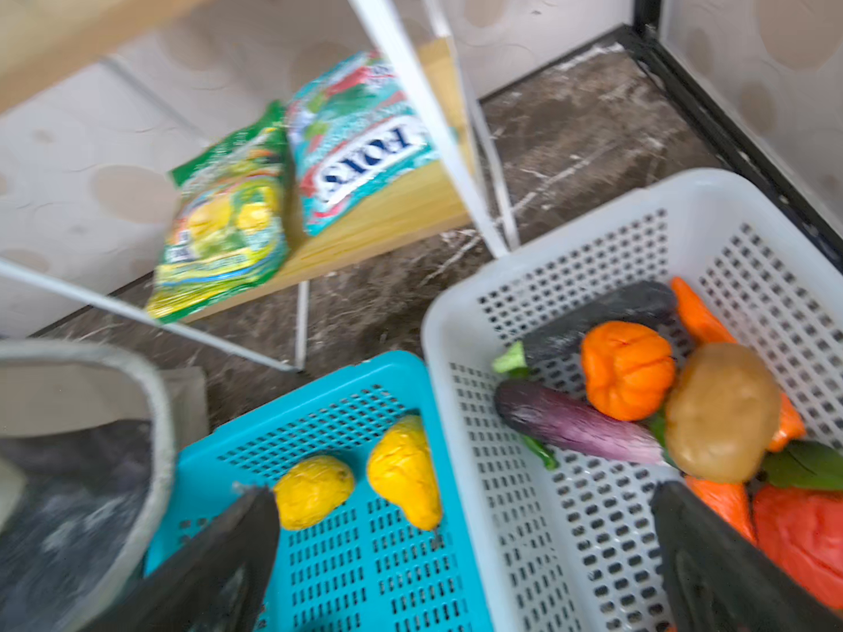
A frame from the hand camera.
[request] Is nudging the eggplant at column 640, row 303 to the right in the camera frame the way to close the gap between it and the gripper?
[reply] no
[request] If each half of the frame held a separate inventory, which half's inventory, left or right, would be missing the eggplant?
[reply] left
